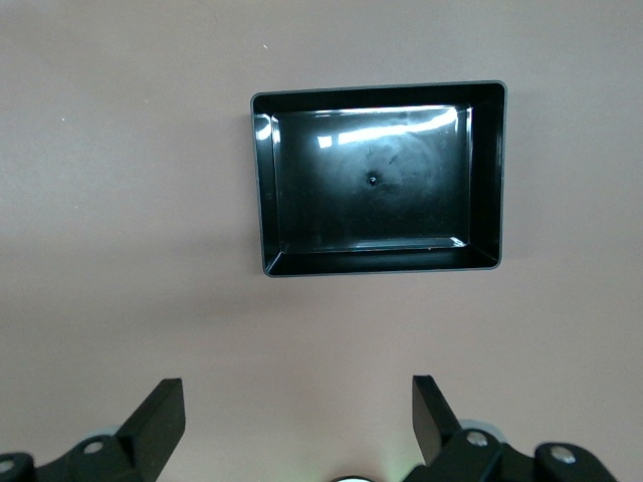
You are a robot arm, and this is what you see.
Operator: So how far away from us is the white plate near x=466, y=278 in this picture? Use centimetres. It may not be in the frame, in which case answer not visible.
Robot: not visible
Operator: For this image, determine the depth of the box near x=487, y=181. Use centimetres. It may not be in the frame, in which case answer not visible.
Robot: Roughly 54.9 centimetres
